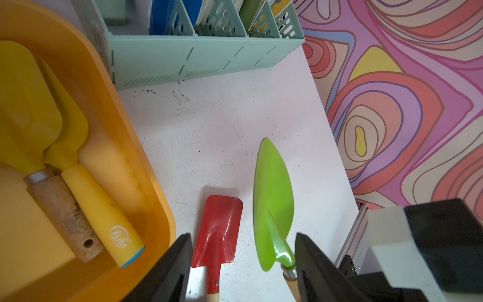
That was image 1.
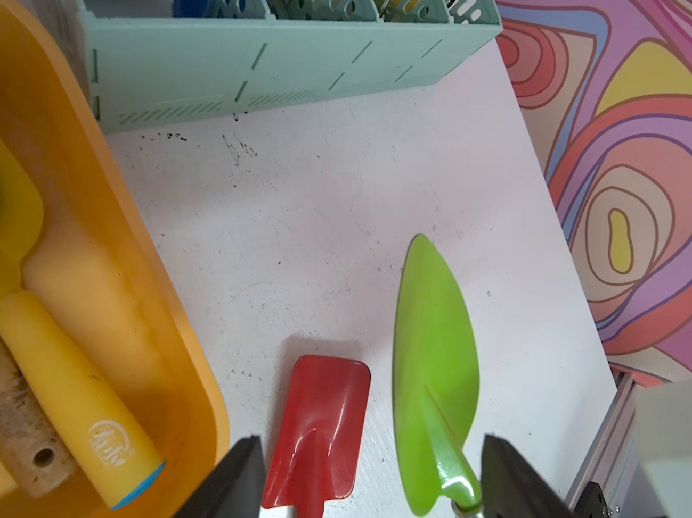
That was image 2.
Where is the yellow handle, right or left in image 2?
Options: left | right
left
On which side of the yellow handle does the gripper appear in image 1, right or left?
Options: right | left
right
